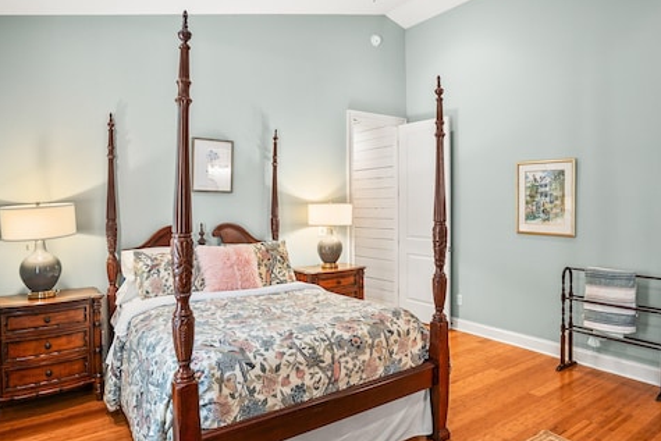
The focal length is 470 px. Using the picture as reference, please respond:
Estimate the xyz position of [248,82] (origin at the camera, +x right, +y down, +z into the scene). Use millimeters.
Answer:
(-791, -1322, 4579)

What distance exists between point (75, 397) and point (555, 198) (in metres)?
4.30

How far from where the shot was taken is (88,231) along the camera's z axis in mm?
3721

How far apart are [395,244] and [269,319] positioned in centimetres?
315

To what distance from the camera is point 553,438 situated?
2.78m

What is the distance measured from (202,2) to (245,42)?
0.62 metres

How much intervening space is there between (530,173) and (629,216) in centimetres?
95

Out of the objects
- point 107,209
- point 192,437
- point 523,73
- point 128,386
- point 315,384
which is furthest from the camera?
point 523,73

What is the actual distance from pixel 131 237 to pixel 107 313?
0.64 m

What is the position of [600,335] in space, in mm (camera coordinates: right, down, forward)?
(2182, 936, 3785)

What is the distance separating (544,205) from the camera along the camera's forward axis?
14.3 ft

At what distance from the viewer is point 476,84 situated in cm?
498

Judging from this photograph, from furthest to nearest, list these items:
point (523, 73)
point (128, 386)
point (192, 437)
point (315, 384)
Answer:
point (523, 73), point (128, 386), point (315, 384), point (192, 437)

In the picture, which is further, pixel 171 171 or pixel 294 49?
pixel 294 49

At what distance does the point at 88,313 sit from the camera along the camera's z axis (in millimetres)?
3299

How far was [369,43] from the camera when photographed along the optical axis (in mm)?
5446

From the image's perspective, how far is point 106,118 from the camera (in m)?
3.81

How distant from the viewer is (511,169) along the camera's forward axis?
466 centimetres

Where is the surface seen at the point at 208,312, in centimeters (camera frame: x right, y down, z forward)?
(-76, 57, 289)

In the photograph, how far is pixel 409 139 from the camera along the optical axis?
5.43 m

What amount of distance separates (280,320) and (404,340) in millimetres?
717

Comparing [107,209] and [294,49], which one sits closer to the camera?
[107,209]
